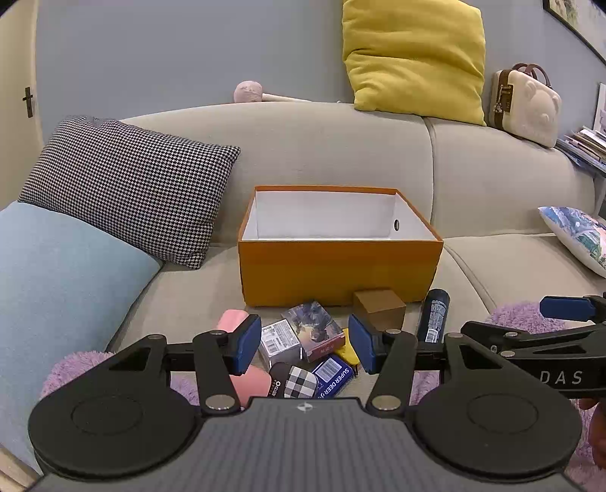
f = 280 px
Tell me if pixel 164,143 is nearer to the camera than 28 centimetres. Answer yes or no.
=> No.
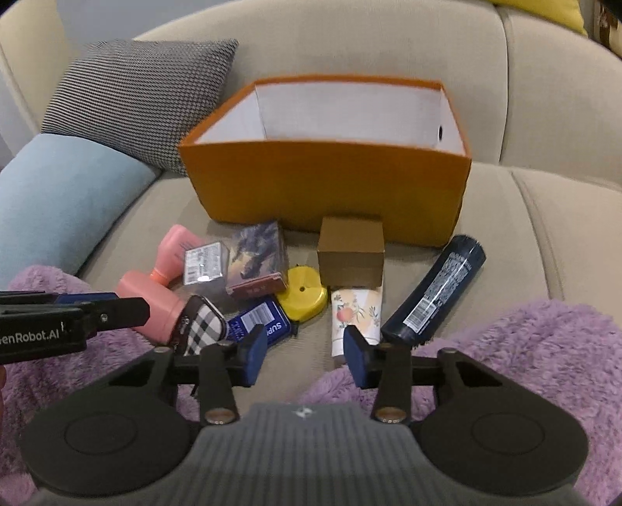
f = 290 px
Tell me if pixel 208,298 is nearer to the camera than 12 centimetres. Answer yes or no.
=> No.
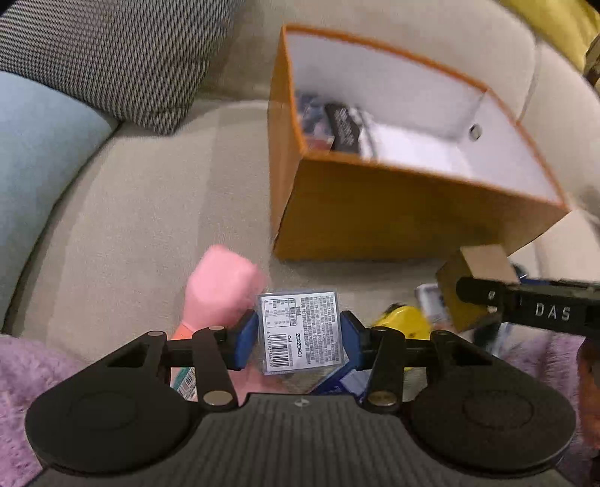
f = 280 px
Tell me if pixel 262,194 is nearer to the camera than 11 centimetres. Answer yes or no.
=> No.
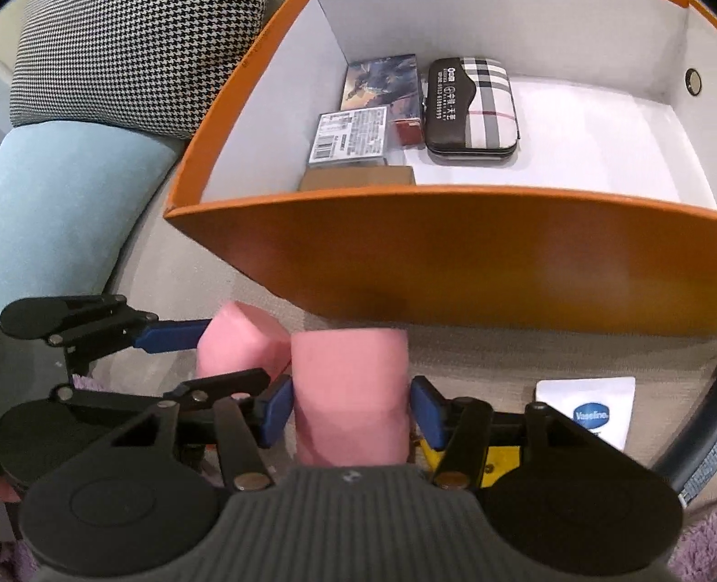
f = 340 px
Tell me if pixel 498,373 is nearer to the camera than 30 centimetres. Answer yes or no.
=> Yes.
